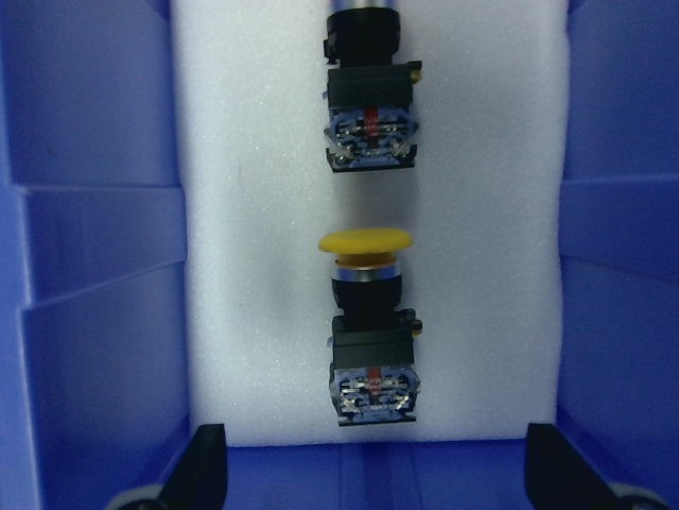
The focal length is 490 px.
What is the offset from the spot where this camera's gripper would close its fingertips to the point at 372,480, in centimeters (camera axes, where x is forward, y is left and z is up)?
(5.0, -0.1, -3.8)

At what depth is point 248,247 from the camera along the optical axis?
0.738ft

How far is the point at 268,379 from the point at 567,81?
0.619ft

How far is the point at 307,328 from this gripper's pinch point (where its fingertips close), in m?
0.079

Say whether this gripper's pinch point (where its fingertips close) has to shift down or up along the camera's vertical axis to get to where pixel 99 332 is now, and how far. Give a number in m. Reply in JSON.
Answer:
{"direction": "up", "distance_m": 0.034}

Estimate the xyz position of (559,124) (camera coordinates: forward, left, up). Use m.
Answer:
(0.216, -0.095, 0.058)

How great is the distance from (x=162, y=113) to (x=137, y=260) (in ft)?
0.221

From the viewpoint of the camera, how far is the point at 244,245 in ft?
0.738

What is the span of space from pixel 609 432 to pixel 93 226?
197 millimetres

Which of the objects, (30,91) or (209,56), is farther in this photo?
(209,56)

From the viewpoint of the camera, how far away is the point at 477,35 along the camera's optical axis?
0.212m

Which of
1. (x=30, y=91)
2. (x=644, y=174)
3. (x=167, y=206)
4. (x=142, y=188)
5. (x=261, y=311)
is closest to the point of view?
(x=30, y=91)

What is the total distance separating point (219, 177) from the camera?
0.725 ft

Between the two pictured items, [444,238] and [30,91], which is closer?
[30,91]

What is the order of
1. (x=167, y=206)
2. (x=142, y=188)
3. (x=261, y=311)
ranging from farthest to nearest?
(x=261, y=311) > (x=167, y=206) > (x=142, y=188)

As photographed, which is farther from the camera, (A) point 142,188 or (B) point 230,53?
(B) point 230,53

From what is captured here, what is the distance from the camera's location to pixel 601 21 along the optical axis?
0.186 metres

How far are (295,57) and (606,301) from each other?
16.2 centimetres

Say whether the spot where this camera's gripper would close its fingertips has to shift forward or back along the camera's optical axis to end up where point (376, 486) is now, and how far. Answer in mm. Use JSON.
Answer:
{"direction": "forward", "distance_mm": 47}

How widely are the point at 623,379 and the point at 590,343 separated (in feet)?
0.077

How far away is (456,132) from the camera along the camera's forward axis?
0.218 meters

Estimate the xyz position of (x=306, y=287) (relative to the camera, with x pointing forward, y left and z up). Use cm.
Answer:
(22.7, 1.7, -1.4)

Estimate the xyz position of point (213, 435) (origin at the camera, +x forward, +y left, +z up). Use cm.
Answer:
(13.6, 3.6, -4.9)

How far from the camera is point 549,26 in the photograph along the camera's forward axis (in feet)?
0.692

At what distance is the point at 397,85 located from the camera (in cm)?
18.8

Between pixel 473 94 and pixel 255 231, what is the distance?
11.4 cm

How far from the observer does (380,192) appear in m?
0.222
